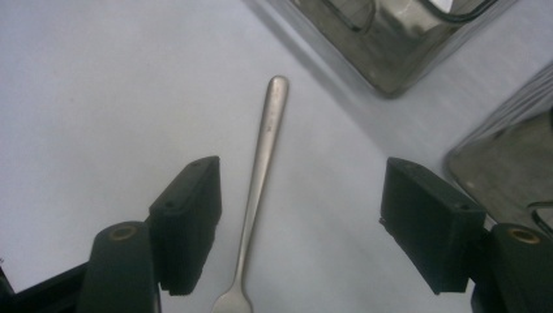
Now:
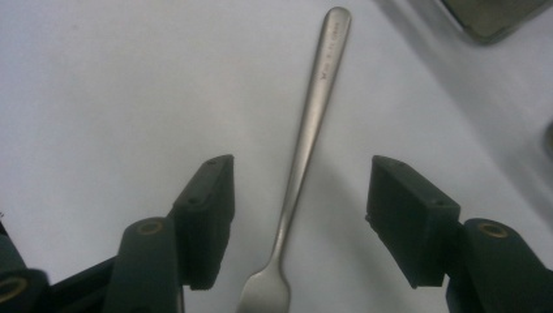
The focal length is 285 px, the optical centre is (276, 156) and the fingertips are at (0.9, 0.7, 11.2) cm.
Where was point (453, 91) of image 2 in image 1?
[371, 134]
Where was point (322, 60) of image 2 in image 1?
[268, 116]
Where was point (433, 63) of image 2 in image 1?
[354, 113]
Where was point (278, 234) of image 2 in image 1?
[239, 256]
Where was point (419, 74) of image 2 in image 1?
[344, 123]
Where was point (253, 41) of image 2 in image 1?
[214, 104]
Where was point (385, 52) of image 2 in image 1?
[317, 108]
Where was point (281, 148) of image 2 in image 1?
[238, 186]
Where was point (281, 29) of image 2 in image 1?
[235, 94]
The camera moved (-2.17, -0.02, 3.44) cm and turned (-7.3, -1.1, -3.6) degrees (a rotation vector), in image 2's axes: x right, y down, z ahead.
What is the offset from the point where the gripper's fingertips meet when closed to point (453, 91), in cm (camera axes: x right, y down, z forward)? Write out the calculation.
In image 1: (371, 134)
Lens distortion: small
Without the rotation = (371, 134) rotated by (7.3, 1.1, 3.6) degrees = (381, 103)
Shift in x = 381 - 453 = -72 px
Pixels from centre = 381 - 276 = 105 px
Depth = (focal length * move right - pixels from centre * move ahead) / shift = (285 * (-2.17) - 105 * 3.44) / (-72) = (-618.45 - 361.2) / (-72) = -979.65 / (-72) = 13.6 cm
Right of the camera ≈ 8.6 cm
Down from the camera ≈ -3.1 cm
Offset = (right, down, depth) - fingertips = (8.6, -3.1, 13.6) - (0.9, 0.7, 11.2) = (7.7, -3.8, 2.4) cm
Is that point where the fingertips would close? no
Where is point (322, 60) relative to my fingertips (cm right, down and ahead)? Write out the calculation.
In image 1: (268, 116)
Lens distortion: small
Without the rotation = (268, 116) rotated by (7.3, 1.1, 3.6) degrees = (277, 78)
Shift in x = 277 - 322 = -45 px
Pixels from centre = 277 - 276 = 1 px
Depth = (focal length * move right - pixels from centre * move ahead) / shift = (285 * (-2.17) - 1 * 3.44) / (-45) = (-618.45 - 3.44) / (-45) = -621.89 / (-45) = 13.8 cm
Right of the camera = (x - centre x) * depth / focal length = (322 - 276) * 13.8 / 285 = 2.2 cm
Down from the camera = (y - centre y) * depth / focal length = (60 - 156) * 13.8 / 285 = -4.6 cm
Offset = (right, down, depth) - fingertips = (2.2, -4.6, 13.8) - (0.9, 0.7, 11.2) = (1.3, -5.3, 2.6) cm
Is that point where the fingertips would close? no
